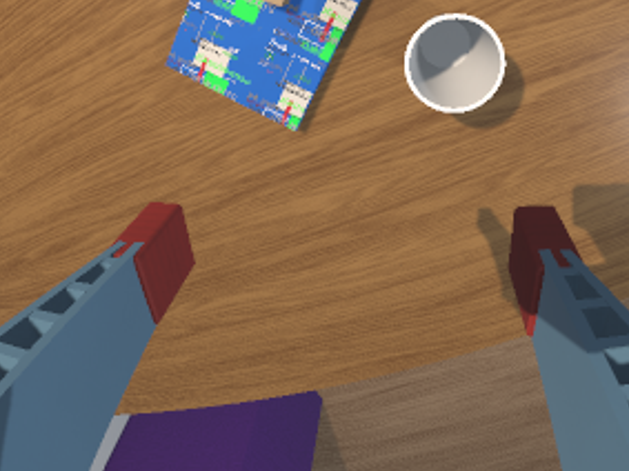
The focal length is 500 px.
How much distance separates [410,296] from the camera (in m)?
0.50

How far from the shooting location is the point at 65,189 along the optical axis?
0.51 m

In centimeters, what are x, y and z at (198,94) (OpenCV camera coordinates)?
(-10.6, -12.2, 42.7)

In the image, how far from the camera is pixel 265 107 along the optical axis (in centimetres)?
40.4

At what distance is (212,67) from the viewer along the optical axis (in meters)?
0.39

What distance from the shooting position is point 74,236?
54.5cm

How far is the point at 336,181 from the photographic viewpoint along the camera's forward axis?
448mm

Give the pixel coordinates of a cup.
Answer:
(454, 63)

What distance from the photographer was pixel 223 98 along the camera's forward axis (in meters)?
0.42

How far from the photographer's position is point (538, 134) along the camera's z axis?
0.39 meters

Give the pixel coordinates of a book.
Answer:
(318, 7)

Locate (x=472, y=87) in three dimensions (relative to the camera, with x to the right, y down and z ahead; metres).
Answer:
(0.111, -0.103, 0.326)
